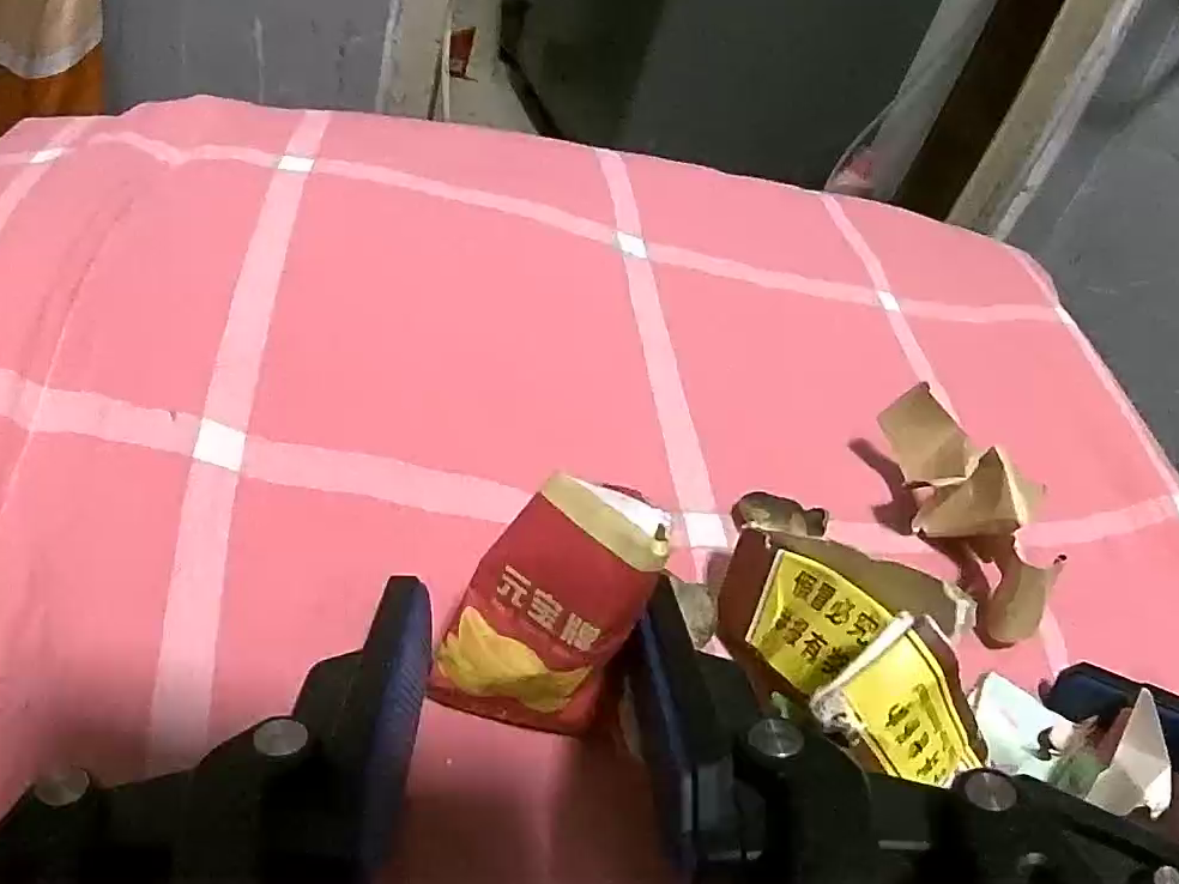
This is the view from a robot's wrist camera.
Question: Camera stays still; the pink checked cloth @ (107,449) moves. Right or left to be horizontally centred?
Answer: Right.

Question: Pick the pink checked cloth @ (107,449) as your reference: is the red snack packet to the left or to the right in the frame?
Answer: Right.

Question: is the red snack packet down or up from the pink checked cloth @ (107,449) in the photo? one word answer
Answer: Down.

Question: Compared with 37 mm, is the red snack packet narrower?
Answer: Yes.

